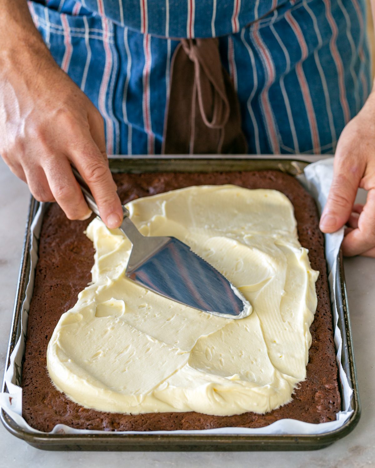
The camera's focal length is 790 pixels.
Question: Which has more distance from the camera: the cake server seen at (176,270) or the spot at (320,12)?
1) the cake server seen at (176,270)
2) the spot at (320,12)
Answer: 2

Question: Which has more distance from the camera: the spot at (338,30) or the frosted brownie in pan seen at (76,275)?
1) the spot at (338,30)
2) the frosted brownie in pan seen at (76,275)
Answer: 1

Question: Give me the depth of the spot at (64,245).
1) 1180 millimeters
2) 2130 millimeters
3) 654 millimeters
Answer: 3

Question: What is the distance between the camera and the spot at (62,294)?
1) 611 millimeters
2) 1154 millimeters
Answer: 1

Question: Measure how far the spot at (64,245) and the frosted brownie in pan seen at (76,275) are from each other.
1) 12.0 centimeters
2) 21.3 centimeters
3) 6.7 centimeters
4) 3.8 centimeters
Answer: 4

